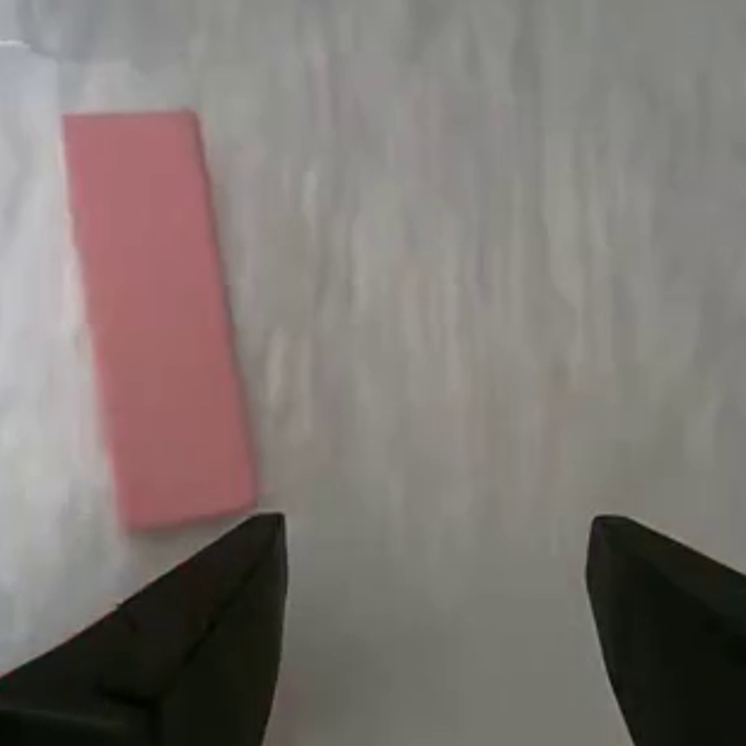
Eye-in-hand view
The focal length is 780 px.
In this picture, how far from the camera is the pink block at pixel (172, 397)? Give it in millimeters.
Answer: approx. 138 millimeters
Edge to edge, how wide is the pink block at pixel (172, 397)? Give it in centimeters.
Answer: approx. 2.4 centimeters
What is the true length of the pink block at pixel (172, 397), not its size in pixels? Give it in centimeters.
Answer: approx. 7.5 centimeters
